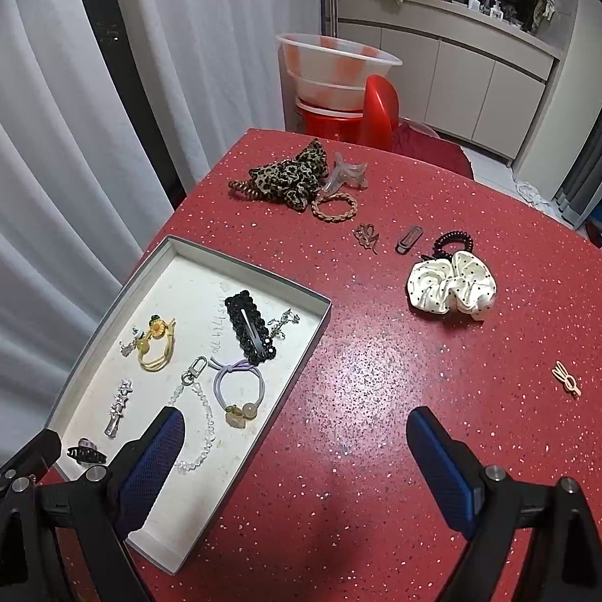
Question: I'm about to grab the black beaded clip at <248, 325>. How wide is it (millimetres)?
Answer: Just about 30 mm.

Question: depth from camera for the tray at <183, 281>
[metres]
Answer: About 0.326 m.

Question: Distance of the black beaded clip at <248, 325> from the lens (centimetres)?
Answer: 29.0 cm, roughly.

